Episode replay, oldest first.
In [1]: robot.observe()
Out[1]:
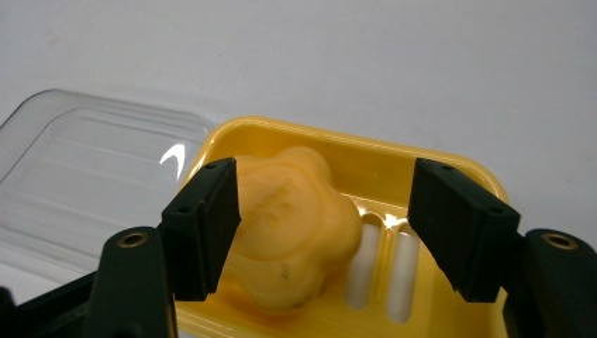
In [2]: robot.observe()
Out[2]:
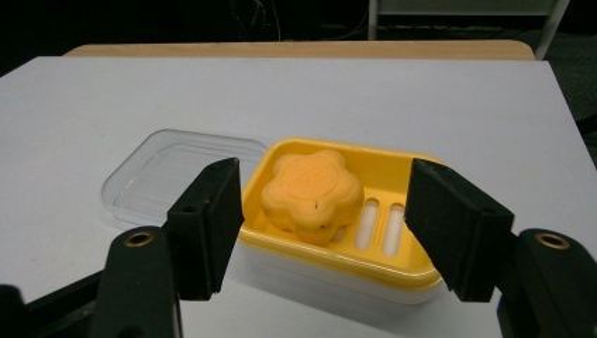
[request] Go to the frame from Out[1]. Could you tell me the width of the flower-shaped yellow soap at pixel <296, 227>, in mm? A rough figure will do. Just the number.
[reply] 43
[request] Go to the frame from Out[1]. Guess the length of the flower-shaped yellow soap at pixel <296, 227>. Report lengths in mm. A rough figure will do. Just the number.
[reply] 61
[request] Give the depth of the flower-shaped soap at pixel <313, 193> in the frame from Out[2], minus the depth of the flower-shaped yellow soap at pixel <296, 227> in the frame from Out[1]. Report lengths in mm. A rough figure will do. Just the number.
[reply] 75
